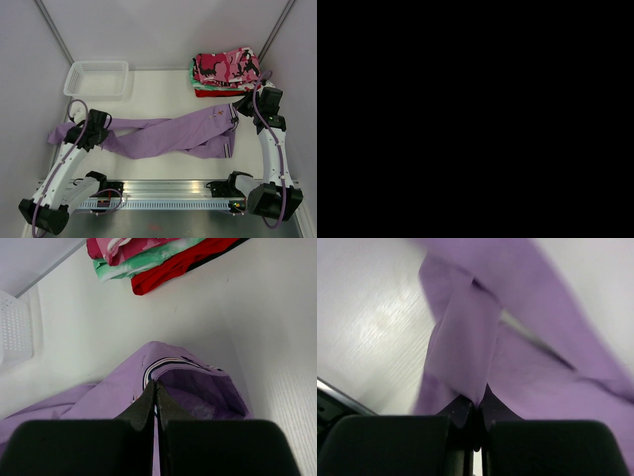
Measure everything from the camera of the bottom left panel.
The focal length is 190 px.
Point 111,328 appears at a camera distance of forty-seven centimetres.
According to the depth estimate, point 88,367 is fifty centimetres from the camera.
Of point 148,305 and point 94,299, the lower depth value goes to point 148,305.
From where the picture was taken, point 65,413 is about fifty-one centimetres away.
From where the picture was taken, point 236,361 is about thirty-three centimetres away.
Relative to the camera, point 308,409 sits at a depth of twenty-seven centimetres.
